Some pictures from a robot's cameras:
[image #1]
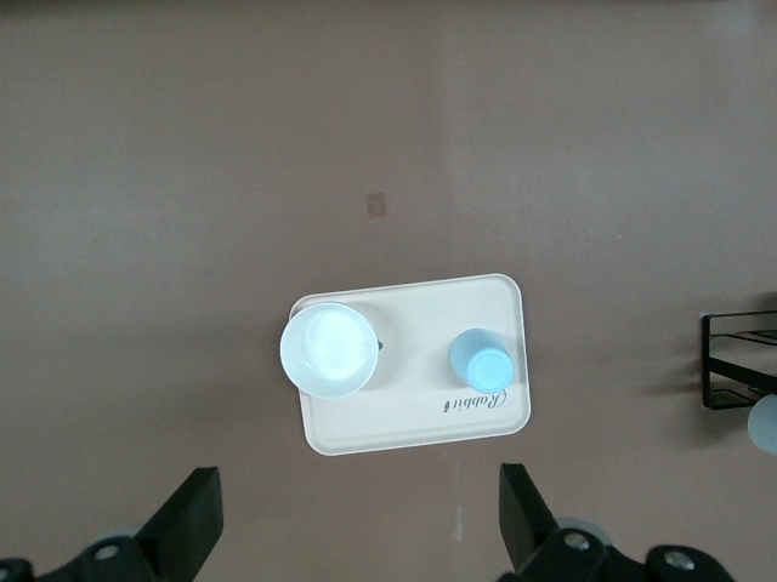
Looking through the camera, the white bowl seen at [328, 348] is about 61.1 cm away.
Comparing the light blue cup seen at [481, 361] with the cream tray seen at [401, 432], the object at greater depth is the cream tray.
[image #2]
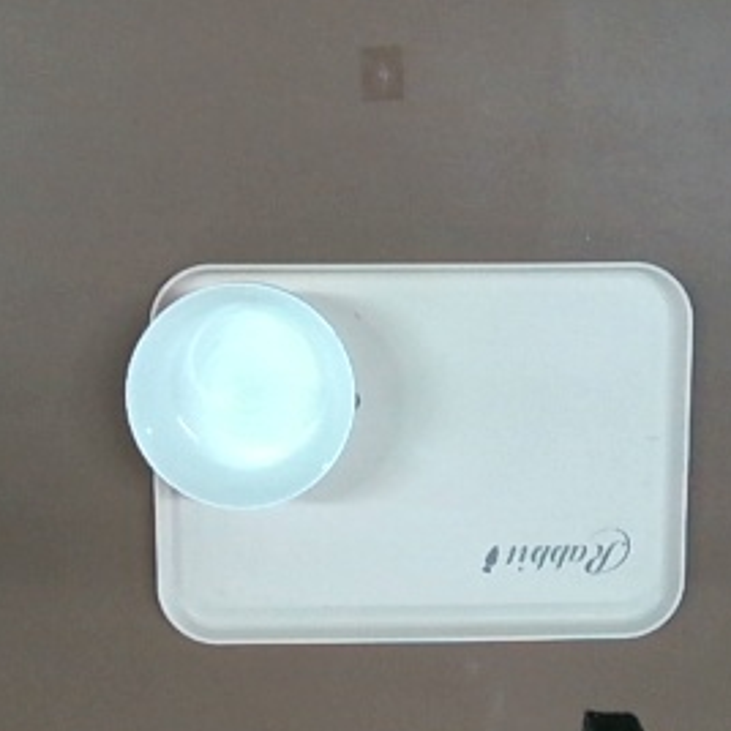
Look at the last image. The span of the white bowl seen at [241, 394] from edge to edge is 12.0 cm.
